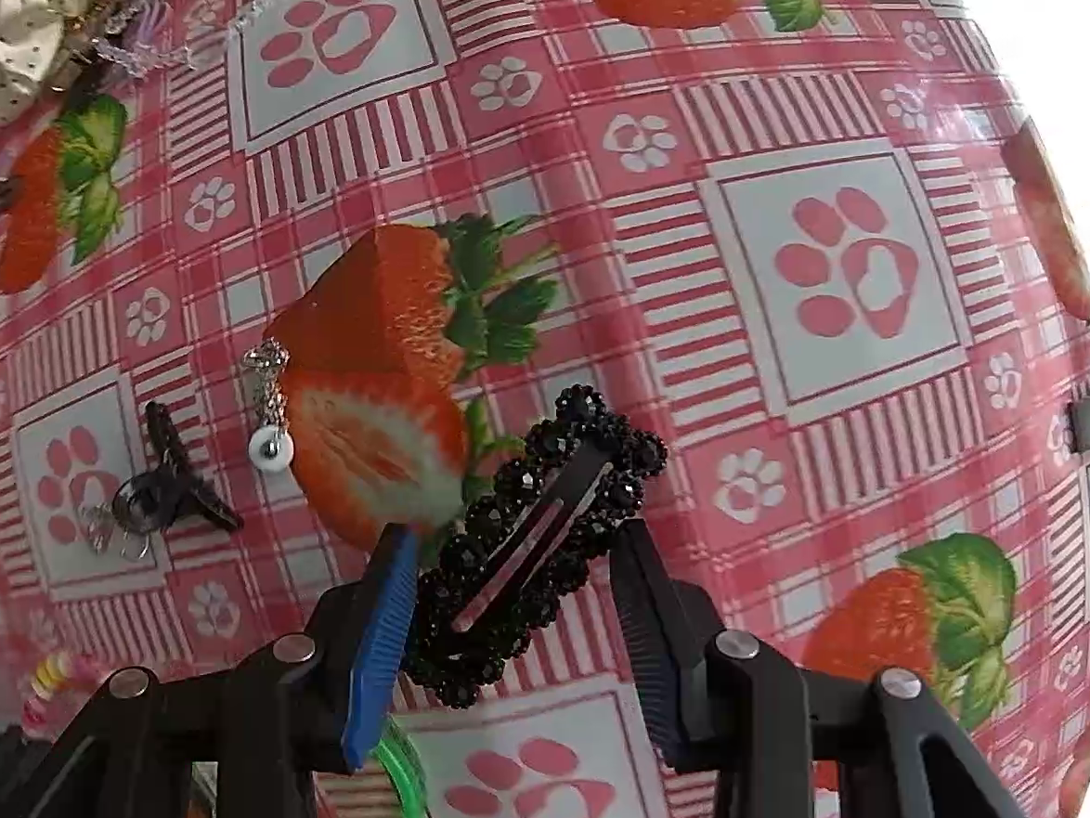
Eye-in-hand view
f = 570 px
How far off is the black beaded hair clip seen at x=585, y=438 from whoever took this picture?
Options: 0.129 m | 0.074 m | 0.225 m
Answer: 0.129 m
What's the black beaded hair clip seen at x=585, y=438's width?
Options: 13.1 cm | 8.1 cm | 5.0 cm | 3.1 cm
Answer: 3.1 cm
